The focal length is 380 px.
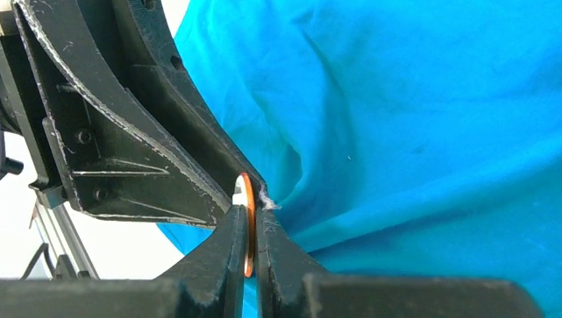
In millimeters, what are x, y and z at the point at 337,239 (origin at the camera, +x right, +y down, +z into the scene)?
(33, 48, 229)

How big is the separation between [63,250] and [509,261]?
0.613 metres

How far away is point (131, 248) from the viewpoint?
440mm

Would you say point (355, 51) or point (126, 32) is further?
point (355, 51)

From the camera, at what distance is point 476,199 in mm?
195

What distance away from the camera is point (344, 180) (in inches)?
9.70

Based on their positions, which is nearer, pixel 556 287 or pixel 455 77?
pixel 556 287

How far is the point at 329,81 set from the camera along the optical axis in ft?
0.878

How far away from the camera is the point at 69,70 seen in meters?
0.143

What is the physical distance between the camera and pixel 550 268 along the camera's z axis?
17.1cm

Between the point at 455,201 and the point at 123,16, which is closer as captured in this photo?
the point at 123,16

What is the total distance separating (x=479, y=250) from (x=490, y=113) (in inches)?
2.69

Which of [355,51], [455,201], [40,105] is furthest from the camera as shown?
[355,51]

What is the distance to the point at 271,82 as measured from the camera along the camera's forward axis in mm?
304

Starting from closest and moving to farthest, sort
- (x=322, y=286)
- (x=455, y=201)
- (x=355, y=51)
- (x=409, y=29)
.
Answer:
(x=322, y=286) → (x=455, y=201) → (x=409, y=29) → (x=355, y=51)

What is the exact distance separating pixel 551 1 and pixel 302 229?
0.176 metres

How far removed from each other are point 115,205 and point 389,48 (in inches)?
7.18

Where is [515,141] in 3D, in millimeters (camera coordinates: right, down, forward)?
(111, -8, 187)

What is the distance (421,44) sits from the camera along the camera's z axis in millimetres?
226

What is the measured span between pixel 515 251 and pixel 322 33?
0.597 feet

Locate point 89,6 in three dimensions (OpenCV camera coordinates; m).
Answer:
(-0.084, -0.067, 0.162)

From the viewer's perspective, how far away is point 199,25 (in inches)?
15.12
